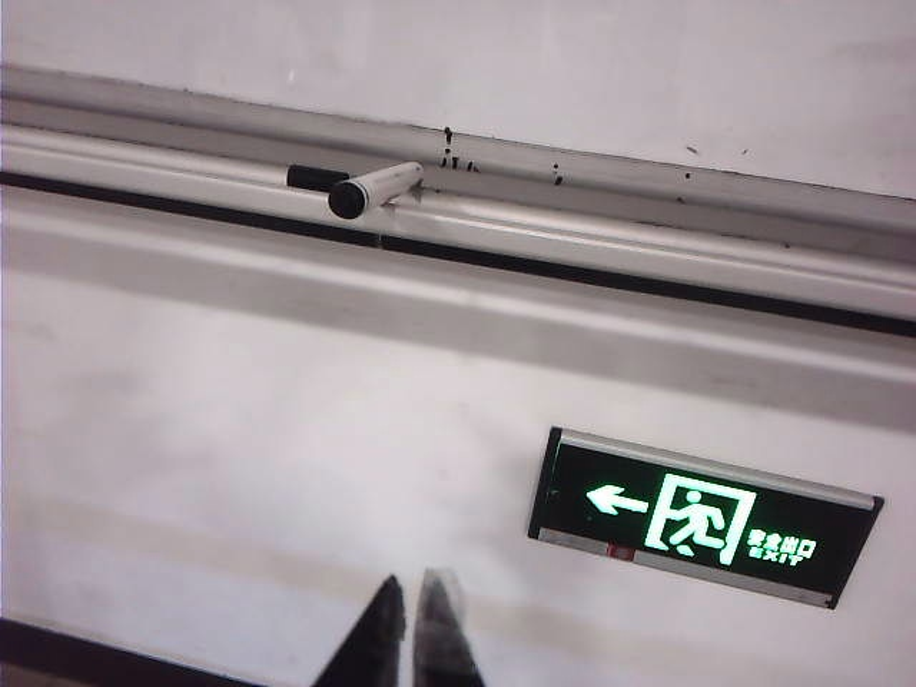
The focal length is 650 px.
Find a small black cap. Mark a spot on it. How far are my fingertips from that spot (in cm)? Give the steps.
Where the fingertips would meet: pixel (405, 594), depth ≈ 9.6 cm
Small black cap: pixel (345, 199), depth ≈ 27.0 cm
Ahead = object depth - fingertip depth = 27.0 - 9.6 = 17.4 cm
Right of the fingertips ≈ -4.1 cm
Down from the fingertips ≈ -9.6 cm
Total distance = √(ahead² + right² + down²) = √(17.4² + (-4.1)² + (-9.6)²) = 20.3 cm
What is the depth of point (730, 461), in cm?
42.5
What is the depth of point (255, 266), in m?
0.418
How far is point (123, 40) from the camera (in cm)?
38.0
